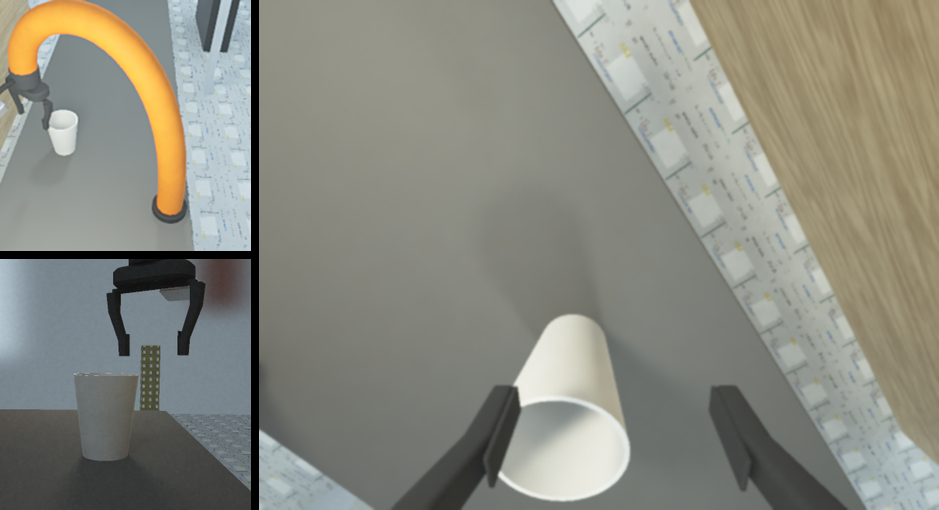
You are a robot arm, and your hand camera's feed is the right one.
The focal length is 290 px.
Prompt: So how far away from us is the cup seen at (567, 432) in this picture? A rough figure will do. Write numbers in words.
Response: Twenty-three centimetres.

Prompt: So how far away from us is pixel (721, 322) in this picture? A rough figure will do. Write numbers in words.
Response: Twenty-seven centimetres.

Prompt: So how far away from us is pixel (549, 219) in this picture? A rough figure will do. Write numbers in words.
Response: Twenty-four centimetres.

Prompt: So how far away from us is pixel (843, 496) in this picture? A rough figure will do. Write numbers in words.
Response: Thirty-five centimetres.

